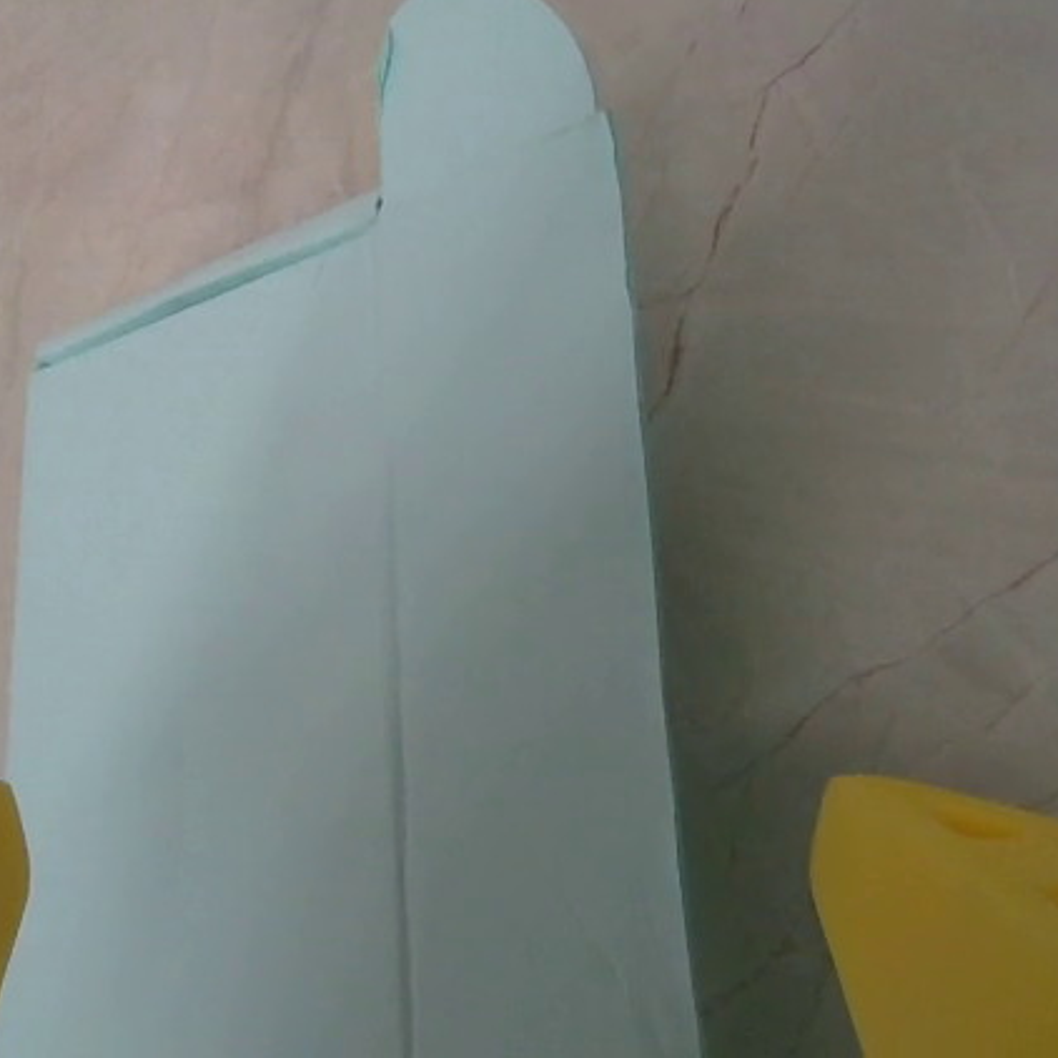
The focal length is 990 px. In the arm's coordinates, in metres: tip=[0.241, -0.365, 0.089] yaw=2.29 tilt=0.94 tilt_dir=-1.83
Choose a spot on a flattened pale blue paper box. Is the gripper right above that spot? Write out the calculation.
Flattened pale blue paper box: pixel (377, 610)
Going straight down, the gripper lands at: (576, 812)
Offset right in the image: about -0.030 m
Offset up in the image: about 0.026 m
Image right, in the arm's axes = (cos(yaw), sin(yaw)) = (cos(2.29), sin(2.29)) = (-0.659, 0.752)
Image up, in the arm's axes = (-sin(yaw), cos(yaw)) = (-0.752, -0.659)
Move = offset right * image right + offset up * image up = -0.030 * (-0.659, 0.752) + 0.026 * (-0.752, -0.659) = (0.000, -0.040) m
Target = tip + move = (0.241, -0.365) + (0.000, -0.040) = (0.241, -0.405) m
Distance to move = sqrt(0.000^2 + (-0.040)^2) = 0.040 m
Lined up (within 0.02 m)? 0.040 >= 0.02, so no
